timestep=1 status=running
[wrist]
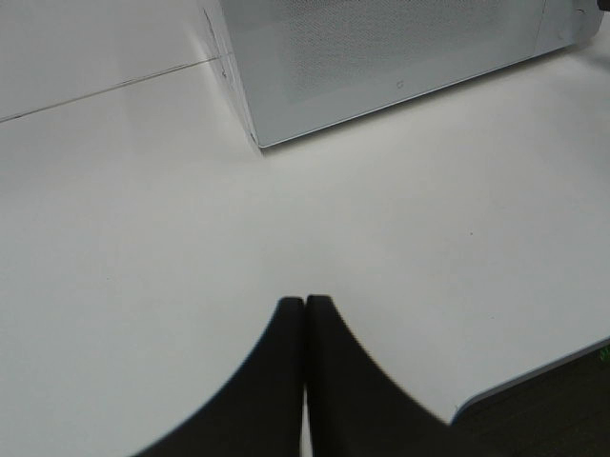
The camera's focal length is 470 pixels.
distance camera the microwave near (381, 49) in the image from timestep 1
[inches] around 19.0 inches
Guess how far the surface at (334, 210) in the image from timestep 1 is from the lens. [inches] around 18.4 inches
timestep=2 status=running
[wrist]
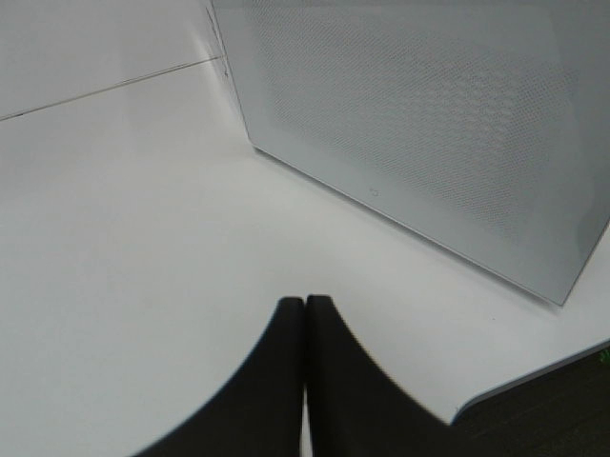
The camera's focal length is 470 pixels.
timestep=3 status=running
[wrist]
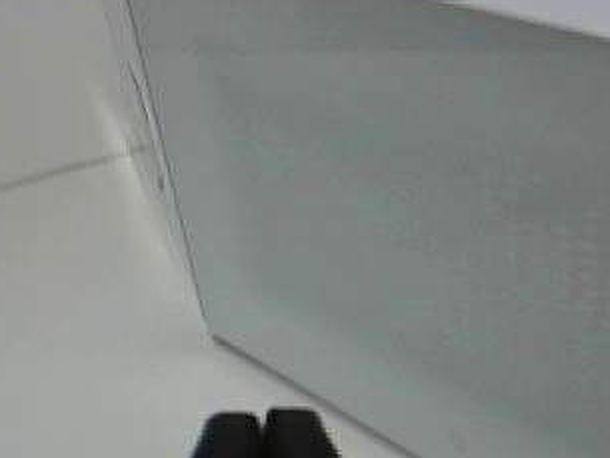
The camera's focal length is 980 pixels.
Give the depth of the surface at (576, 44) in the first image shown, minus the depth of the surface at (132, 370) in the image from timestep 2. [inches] 8.0 inches
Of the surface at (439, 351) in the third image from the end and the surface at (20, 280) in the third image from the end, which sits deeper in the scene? the surface at (20, 280) in the third image from the end
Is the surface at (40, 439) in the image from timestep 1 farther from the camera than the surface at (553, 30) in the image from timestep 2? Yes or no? yes
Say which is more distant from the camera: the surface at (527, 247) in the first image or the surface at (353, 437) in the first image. the surface at (527, 247) in the first image
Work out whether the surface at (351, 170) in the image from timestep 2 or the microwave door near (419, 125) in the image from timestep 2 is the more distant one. the surface at (351, 170) in the image from timestep 2
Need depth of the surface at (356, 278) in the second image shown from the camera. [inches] around 16.2 inches
